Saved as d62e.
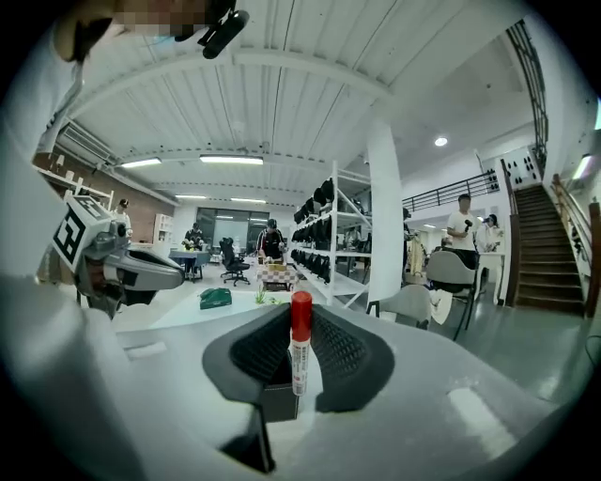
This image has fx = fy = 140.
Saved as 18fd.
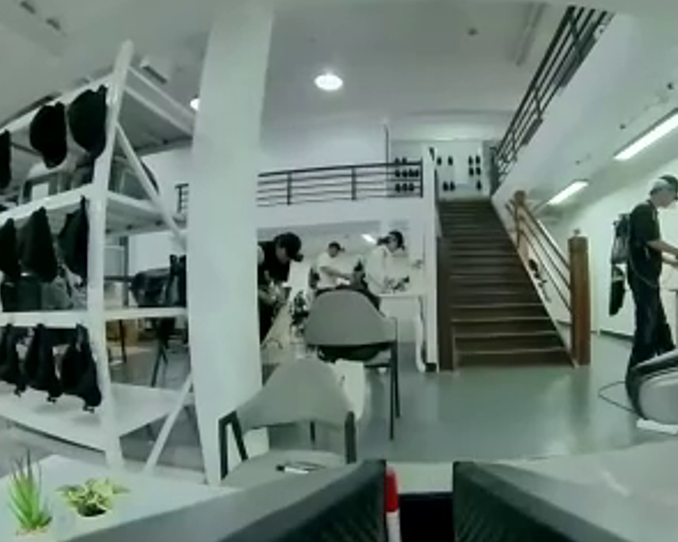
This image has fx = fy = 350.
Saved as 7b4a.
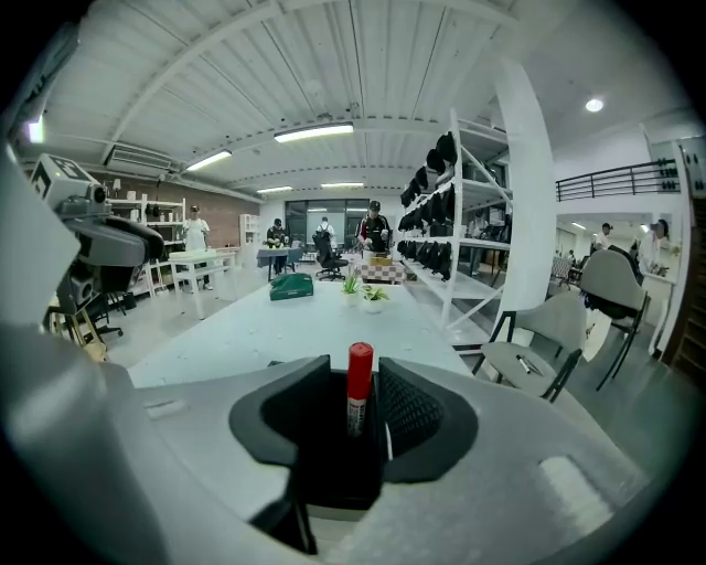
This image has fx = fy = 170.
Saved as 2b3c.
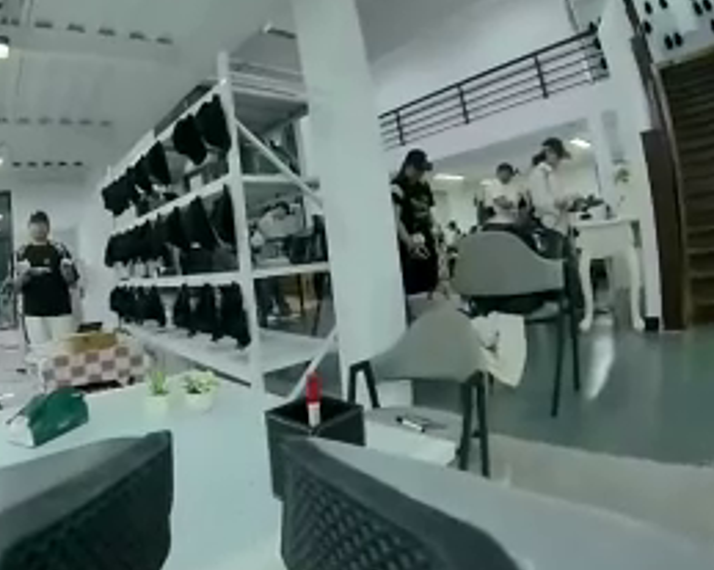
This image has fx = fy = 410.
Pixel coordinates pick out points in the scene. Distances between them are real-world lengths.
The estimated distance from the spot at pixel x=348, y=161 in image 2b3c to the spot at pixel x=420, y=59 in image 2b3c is 5.87 m.
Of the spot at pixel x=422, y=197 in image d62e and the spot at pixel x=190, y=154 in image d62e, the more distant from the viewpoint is the spot at pixel x=422, y=197 in image d62e.
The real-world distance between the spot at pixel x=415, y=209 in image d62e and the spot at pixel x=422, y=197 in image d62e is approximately 0.55 m.
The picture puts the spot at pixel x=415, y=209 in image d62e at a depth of 5.01 m.
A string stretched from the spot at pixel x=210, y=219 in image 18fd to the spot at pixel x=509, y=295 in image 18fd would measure 3.27 m.
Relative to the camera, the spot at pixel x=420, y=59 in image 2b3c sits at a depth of 6.57 m.
